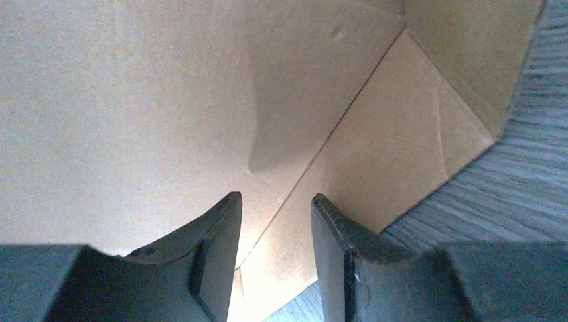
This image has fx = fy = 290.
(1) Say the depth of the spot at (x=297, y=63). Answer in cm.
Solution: 11.1
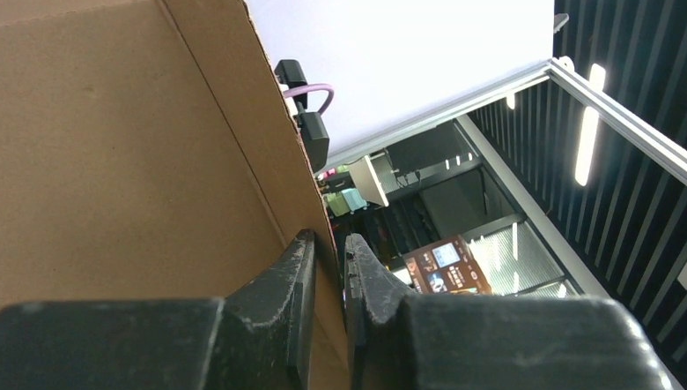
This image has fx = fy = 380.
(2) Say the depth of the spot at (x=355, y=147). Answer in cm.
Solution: 102.1
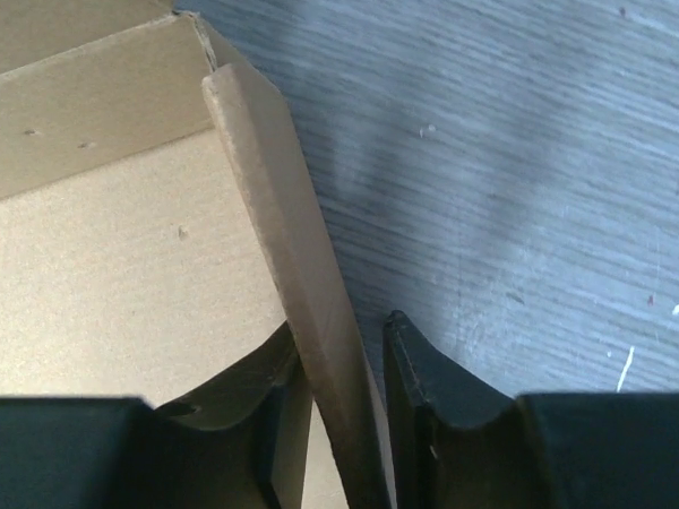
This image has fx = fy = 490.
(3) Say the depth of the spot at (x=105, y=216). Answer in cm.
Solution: 15.3
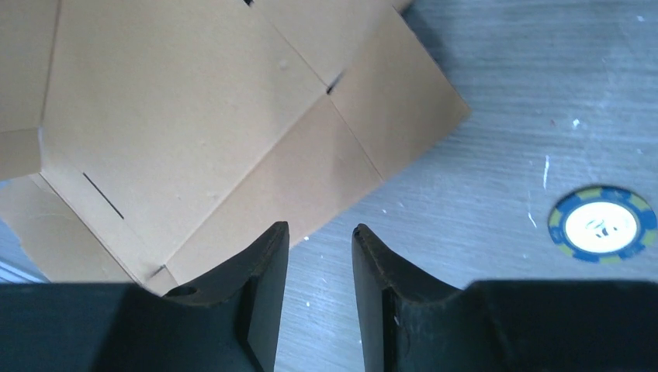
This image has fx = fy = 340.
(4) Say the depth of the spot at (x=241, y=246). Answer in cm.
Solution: 26.9
